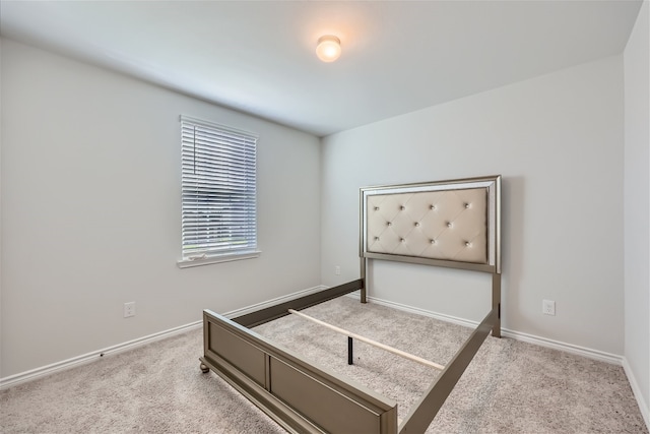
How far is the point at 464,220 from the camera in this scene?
248cm

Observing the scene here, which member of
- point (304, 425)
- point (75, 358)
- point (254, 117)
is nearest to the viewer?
point (304, 425)

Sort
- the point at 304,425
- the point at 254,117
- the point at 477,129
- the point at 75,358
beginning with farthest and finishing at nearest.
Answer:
the point at 254,117
the point at 477,129
the point at 75,358
the point at 304,425

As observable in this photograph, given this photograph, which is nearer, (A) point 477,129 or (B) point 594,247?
(B) point 594,247

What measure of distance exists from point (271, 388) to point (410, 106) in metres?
2.70

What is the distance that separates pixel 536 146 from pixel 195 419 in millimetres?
3018

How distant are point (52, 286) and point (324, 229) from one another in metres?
2.71

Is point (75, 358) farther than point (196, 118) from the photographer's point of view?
No

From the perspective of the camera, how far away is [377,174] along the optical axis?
3.25 m

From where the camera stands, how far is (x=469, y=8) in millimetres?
1486

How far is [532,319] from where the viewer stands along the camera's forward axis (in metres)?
2.27

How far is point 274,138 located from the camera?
3338 millimetres

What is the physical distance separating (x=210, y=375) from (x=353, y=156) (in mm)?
2714

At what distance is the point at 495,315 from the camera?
7.21 ft

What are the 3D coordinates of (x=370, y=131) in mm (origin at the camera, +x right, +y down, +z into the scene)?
(547, -1032, 3326)

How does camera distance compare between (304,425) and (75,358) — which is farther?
(75,358)

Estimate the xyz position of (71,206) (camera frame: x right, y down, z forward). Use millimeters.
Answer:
(-1815, -73, 1970)

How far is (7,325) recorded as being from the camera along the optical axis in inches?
68.8

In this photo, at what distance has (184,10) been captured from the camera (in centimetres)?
151

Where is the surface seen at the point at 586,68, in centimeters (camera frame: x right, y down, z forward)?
(193, -109, 203)

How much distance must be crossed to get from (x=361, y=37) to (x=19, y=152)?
91.3 inches

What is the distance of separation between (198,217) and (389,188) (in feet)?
6.54

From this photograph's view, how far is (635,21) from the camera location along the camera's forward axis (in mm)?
1594
